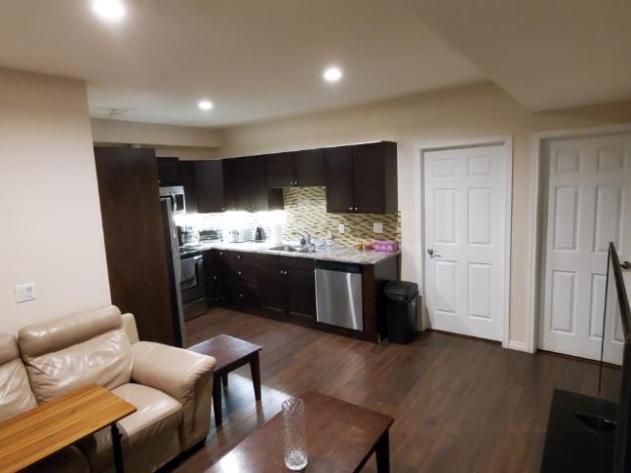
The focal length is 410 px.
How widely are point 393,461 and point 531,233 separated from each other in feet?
7.68

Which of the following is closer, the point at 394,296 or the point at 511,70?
the point at 511,70

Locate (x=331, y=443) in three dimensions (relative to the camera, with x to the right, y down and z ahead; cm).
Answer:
(7, 98, 194)

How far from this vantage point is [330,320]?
4449 mm

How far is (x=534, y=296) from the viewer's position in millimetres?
3796

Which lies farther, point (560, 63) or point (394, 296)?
point (394, 296)

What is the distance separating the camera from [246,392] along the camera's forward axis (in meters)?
3.25

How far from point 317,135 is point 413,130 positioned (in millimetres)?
1167

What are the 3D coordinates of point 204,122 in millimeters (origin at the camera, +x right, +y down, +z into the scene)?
(-1390, -1415, 4970)

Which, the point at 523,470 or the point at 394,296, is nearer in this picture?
the point at 523,470

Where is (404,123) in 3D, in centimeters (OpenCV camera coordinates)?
(89, -116, 423)

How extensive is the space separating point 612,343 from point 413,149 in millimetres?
2362

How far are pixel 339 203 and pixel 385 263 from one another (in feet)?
2.76

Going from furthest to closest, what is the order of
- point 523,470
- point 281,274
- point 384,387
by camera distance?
point 281,274, point 384,387, point 523,470

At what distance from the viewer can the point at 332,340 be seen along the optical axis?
4.31 meters

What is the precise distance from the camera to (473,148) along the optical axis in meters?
3.94

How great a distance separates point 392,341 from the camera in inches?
164

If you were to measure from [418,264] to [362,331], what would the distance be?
0.91 meters

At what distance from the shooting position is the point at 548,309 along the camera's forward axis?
151 inches

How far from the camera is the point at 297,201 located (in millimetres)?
5269

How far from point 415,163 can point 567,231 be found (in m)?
1.45

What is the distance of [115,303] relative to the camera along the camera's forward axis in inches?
129

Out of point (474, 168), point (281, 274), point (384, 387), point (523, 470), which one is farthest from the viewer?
point (281, 274)
